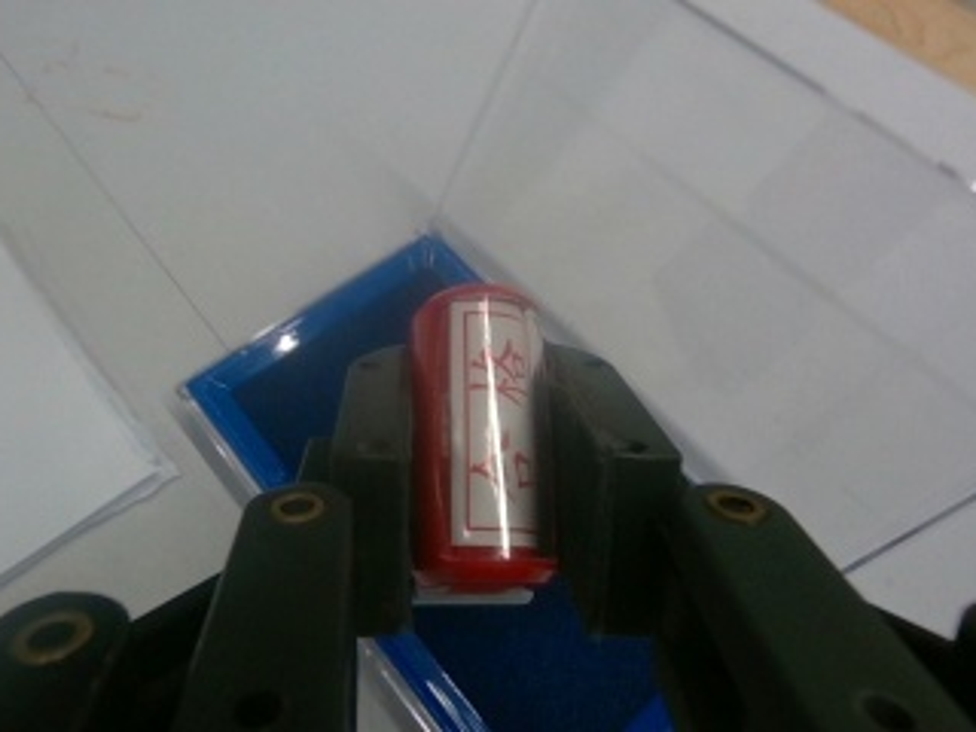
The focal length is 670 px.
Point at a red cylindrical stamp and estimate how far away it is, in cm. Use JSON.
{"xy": [483, 541], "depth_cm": 8.4}
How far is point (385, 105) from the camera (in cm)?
24.6
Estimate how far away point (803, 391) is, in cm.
19.5
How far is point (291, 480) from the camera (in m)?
0.158
